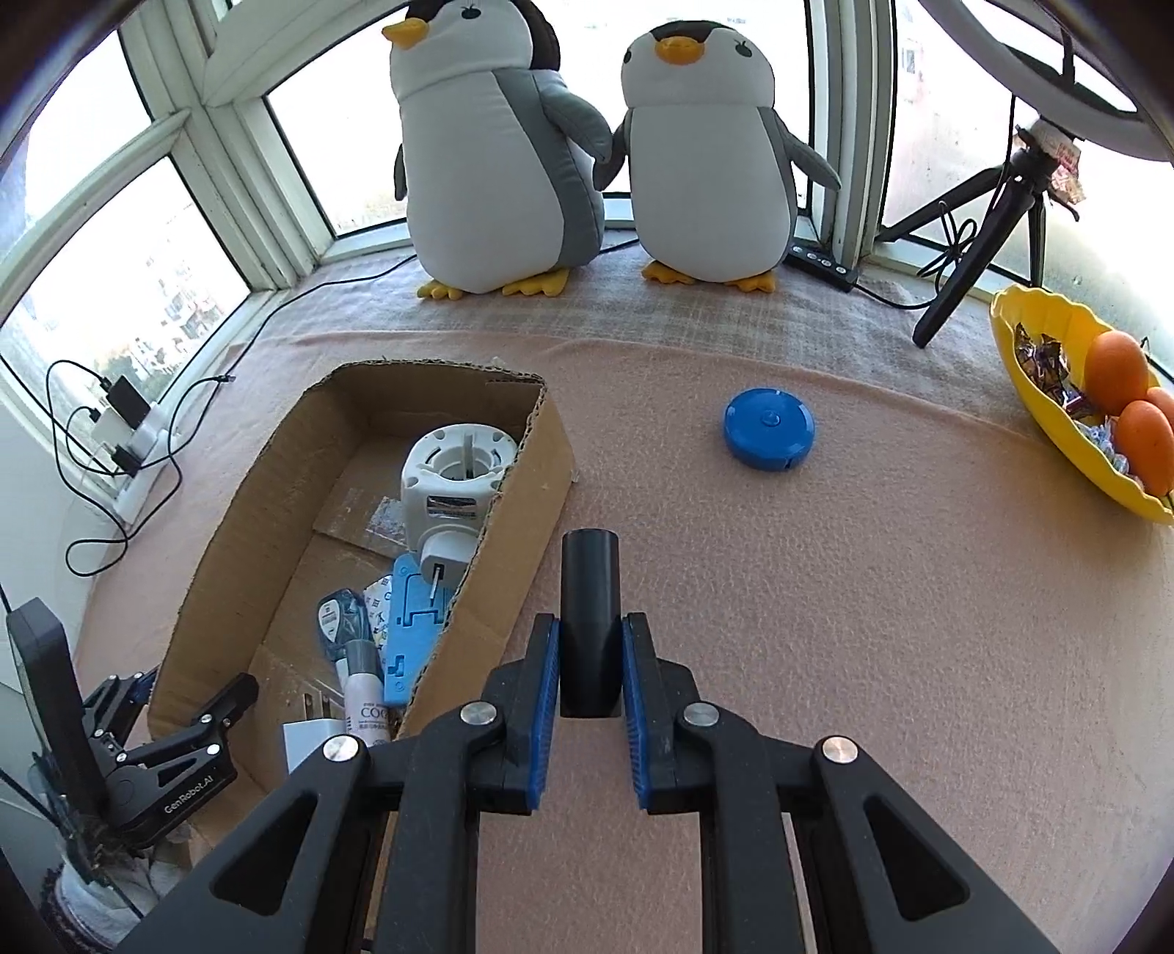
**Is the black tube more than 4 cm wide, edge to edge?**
No.

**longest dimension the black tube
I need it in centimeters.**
5.2

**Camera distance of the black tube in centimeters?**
11.8

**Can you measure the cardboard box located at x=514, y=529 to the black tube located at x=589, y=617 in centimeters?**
6.8

